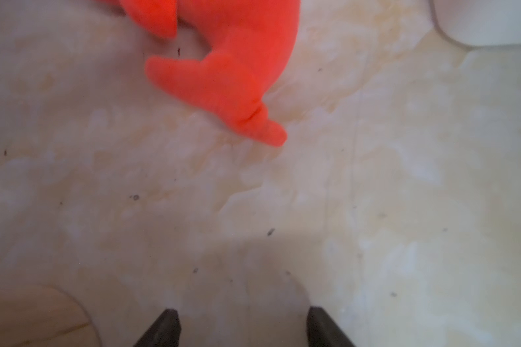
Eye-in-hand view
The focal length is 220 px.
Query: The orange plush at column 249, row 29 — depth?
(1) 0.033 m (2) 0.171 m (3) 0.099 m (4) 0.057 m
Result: (3)
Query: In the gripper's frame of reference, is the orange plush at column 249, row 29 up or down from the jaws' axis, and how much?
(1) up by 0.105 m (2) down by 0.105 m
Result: (1)
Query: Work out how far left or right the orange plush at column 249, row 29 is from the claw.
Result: Right by 0.004 m.
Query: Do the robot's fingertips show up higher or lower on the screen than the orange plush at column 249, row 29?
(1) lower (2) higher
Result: (1)
